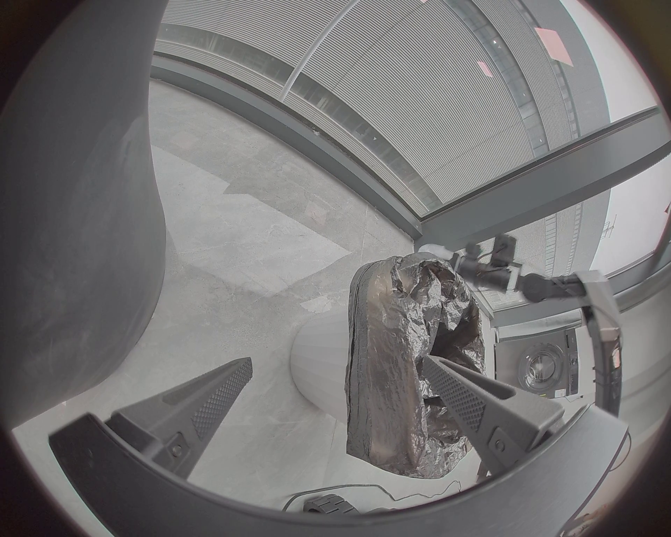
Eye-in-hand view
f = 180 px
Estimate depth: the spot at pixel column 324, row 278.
It's roughly 0.379 meters from the lens.
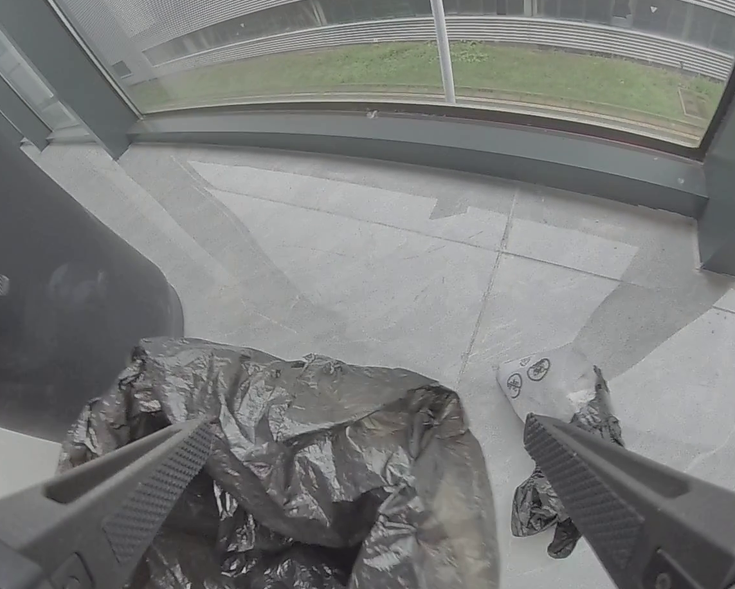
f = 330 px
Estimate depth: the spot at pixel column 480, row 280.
It's roughly 0.390 meters from the lens.
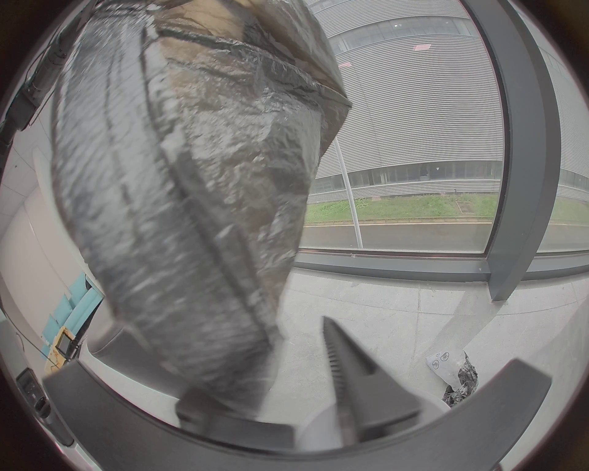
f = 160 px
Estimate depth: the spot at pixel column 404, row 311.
It's roughly 0.412 meters from the lens.
